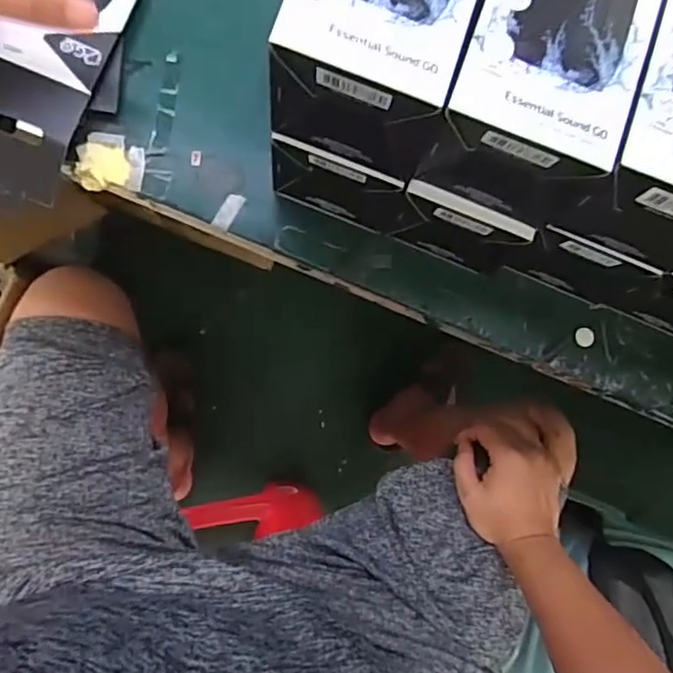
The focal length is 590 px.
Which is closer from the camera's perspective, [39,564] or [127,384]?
[39,564]

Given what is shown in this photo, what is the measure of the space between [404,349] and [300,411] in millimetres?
232

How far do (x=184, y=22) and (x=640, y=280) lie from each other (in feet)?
1.081

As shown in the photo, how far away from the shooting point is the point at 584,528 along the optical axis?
0.676 m

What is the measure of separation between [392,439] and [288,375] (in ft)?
0.759

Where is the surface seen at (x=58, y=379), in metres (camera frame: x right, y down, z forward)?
(-0.256, 0.042, 0.561)

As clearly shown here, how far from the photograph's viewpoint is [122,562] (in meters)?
0.502

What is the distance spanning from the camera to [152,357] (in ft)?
3.369

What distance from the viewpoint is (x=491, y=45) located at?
9.76 inches

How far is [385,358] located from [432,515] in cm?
52.6

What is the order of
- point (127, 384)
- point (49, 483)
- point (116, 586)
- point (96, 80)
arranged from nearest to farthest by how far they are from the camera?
point (96, 80) → point (116, 586) → point (49, 483) → point (127, 384)

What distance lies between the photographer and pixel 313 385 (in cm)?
111.3

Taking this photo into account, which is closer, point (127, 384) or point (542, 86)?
point (542, 86)

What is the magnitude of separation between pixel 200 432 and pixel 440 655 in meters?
0.674

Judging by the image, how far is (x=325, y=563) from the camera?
56.1 cm

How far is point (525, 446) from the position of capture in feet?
1.807

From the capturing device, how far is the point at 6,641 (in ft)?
0.966

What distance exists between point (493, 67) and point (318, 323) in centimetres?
85.3

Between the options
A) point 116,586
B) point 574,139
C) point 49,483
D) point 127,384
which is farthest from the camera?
point 127,384

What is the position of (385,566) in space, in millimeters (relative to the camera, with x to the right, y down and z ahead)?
(48, 218, 543)

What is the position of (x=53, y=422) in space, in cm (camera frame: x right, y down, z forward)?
(-25.4, 7.9, 54.3)

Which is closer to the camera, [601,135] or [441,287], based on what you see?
[601,135]

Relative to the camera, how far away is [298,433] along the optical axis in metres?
1.119
